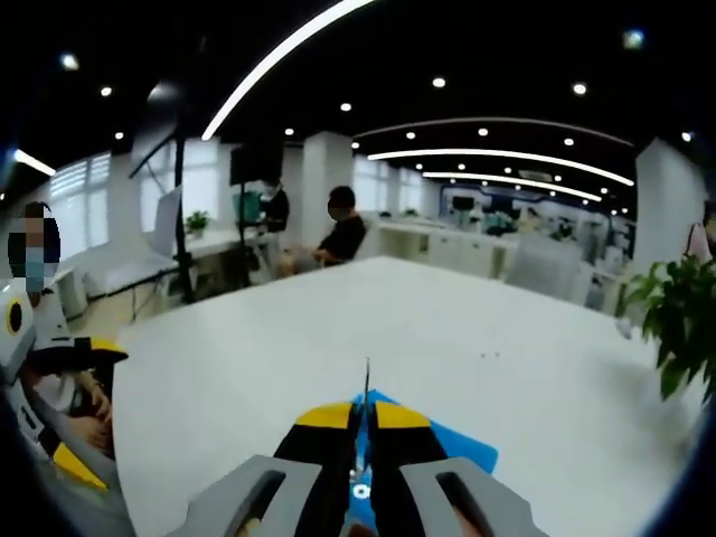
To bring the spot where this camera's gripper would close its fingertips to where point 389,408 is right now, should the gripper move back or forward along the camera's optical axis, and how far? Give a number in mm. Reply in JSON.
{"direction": "back", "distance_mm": 34}

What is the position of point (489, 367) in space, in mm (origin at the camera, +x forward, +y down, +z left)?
(373, 154, -237)

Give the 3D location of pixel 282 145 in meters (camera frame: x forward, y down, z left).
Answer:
(1.408, -0.983, 0.558)

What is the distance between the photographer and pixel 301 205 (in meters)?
3.674

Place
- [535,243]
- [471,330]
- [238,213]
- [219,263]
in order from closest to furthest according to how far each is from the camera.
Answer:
[471,330] → [535,243] → [238,213] → [219,263]

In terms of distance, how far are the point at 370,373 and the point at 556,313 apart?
0.647m

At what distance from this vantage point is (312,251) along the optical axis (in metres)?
2.142

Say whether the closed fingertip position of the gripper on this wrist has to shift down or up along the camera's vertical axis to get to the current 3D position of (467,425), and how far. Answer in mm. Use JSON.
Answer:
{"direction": "down", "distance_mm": 129}

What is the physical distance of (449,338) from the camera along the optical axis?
476 mm

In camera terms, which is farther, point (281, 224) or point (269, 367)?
point (281, 224)

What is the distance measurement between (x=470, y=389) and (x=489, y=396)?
3.5cm

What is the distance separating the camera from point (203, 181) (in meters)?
2.836

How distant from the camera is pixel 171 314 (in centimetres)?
50.8

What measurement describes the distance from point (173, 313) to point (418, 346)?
65.1 cm

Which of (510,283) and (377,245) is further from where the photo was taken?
(377,245)

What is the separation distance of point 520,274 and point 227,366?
1.446m

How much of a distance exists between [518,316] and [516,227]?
14.252ft

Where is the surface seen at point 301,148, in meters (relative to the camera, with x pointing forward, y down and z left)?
(3.633, -2.432, 1.065)

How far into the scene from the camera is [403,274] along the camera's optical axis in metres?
0.910

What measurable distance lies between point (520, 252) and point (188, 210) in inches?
159.69

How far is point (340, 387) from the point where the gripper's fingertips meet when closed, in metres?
0.236

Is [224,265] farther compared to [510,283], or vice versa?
[224,265]

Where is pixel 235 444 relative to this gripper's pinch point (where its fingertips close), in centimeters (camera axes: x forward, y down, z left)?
(8.7, 13.6, 15.9)

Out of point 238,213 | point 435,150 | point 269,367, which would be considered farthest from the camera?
point 435,150

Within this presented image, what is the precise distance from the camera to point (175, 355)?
1.162 ft

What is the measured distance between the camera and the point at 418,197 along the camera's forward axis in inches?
204.37

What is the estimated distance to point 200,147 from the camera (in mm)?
2602
